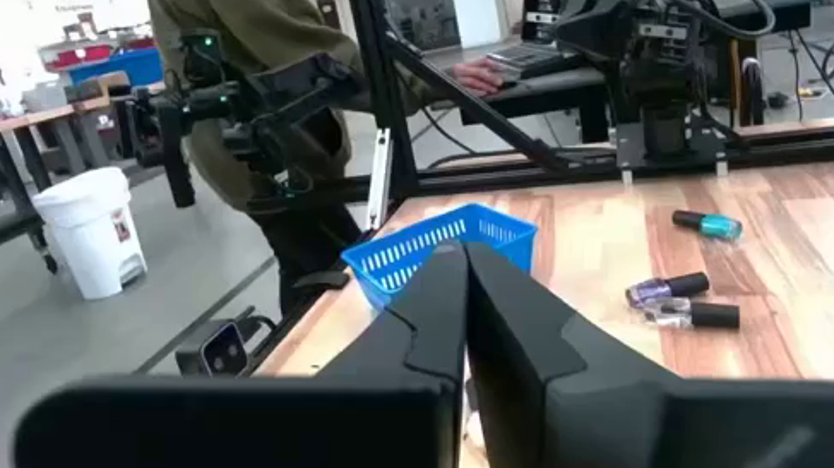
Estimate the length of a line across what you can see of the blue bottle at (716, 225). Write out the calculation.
Physical span ≈ 6.2 cm
Opposite edges: (673, 218), (740, 230)
Span in the image = sqrt((740 - 673)^2 + (230 - 218)^2) = 68 px
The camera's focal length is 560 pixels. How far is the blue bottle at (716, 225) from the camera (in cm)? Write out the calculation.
Depth = focal length * physical span / span in the image = 560 * 6.2 / 68 = 51.1 cm
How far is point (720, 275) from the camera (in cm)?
46.1
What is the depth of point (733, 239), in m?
0.515
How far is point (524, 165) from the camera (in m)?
0.815
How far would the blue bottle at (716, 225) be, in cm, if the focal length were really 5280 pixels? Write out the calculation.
Depth = focal length * physical span / span in the image = 5280 * 6.2 / 68 = 481.4 cm
